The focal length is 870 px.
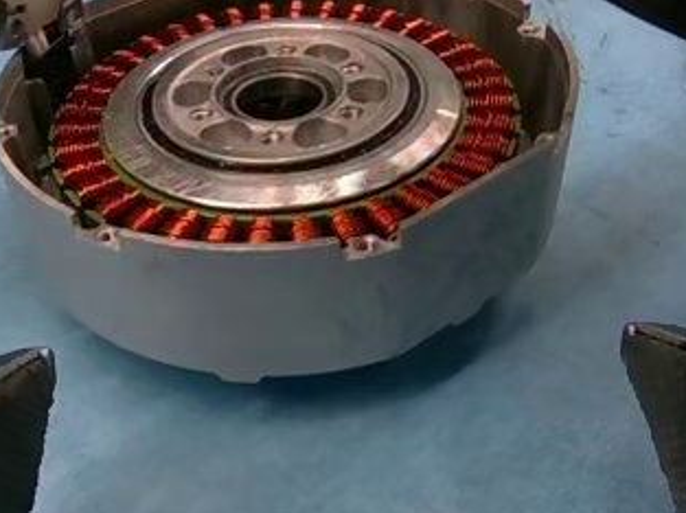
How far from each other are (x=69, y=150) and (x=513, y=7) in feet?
0.26

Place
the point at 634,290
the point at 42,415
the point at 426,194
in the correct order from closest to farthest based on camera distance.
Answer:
1. the point at 42,415
2. the point at 426,194
3. the point at 634,290

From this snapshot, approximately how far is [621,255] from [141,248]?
0.289ft

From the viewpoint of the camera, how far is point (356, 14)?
16.6 centimetres

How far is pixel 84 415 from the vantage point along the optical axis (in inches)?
5.08

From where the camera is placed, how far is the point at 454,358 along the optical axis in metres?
0.14

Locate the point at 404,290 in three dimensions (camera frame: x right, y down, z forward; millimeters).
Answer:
(8, 5, 115)

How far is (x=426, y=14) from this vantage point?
0.17 metres

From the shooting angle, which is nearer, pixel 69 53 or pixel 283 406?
pixel 283 406

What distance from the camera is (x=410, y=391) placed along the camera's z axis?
0.436 feet

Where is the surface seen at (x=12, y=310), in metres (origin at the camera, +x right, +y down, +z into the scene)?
(-0.058, 0.009, 0.146)

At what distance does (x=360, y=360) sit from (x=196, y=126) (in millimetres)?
46

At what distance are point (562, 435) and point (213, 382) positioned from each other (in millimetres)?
52

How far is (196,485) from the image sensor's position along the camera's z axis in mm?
120

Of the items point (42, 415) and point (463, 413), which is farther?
point (463, 413)

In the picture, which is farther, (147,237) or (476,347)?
(476,347)

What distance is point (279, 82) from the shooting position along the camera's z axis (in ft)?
0.49

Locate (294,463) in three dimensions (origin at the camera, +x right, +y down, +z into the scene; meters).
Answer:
(-0.007, 0.030, 0.124)

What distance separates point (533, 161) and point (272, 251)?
39 mm

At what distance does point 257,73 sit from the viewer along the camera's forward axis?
14.8 cm

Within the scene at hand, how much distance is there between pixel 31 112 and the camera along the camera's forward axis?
5.67 inches

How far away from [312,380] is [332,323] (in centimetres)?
2.3

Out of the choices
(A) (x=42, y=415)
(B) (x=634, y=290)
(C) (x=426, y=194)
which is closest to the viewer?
(A) (x=42, y=415)
